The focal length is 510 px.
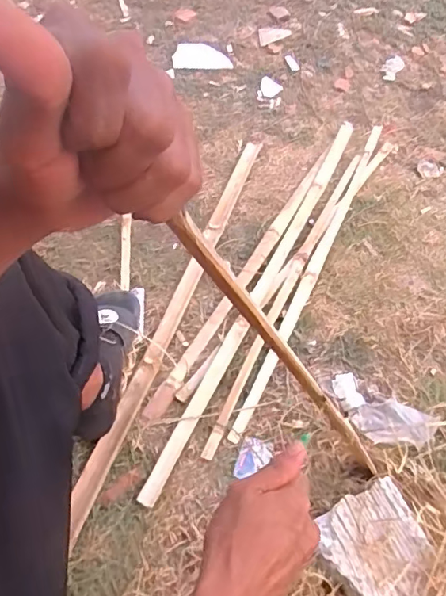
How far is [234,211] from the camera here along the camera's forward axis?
1.046 m

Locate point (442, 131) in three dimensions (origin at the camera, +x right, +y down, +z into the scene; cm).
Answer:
(52.6, -39.8, 119.2)

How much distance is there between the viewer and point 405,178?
1.104 m

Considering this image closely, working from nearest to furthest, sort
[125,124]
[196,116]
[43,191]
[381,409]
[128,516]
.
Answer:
[125,124] → [43,191] → [128,516] → [381,409] → [196,116]

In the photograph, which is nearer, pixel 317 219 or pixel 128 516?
pixel 128 516

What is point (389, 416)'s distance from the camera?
75.8cm

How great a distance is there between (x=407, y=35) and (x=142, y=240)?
3.496 feet

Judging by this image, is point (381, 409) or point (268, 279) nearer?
point (381, 409)

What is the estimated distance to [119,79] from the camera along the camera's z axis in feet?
0.516

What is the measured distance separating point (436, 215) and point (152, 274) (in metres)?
0.592

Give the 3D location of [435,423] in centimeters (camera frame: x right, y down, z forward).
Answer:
(30.0, 17.5, 73.6)

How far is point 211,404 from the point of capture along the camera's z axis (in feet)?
2.554

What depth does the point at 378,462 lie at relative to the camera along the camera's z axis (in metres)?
0.687

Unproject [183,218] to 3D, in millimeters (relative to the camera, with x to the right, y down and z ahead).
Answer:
(-18, -36, 226)

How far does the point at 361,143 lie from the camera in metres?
1.164

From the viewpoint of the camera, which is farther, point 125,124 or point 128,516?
point 128,516

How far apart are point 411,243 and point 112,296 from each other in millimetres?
573

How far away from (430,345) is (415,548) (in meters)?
0.342

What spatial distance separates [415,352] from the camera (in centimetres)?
84.2

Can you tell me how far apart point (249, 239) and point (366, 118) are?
510 mm

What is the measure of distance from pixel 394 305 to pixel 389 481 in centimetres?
33.0

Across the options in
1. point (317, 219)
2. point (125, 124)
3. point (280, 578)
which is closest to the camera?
point (125, 124)

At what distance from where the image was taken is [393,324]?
87.4 cm
